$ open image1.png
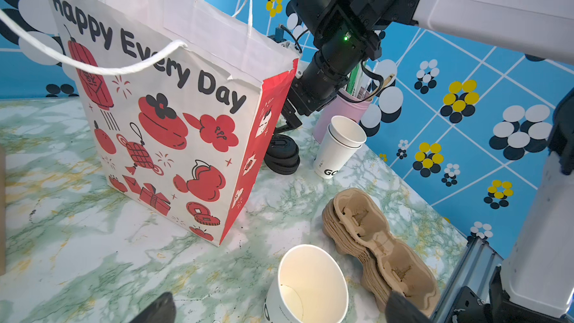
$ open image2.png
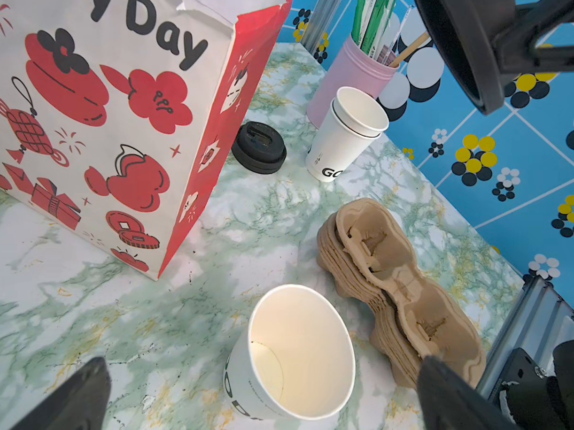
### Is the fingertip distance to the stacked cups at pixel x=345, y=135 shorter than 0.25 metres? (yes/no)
No.

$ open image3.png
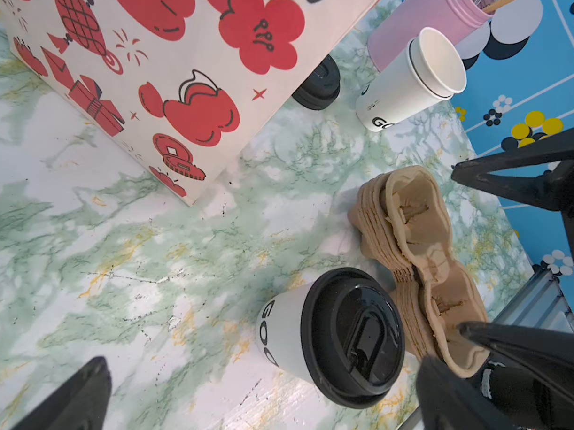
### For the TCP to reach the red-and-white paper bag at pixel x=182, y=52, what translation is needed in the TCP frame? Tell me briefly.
Approximately 0.041 metres left, 0.074 metres up and 0.123 metres forward.

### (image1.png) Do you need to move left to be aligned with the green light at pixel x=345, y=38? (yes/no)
No.

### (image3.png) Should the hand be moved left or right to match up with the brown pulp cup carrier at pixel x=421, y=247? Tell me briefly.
Confirmed: right.

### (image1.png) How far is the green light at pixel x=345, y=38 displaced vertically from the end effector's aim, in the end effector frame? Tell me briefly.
Nudge it 0.114 metres up.

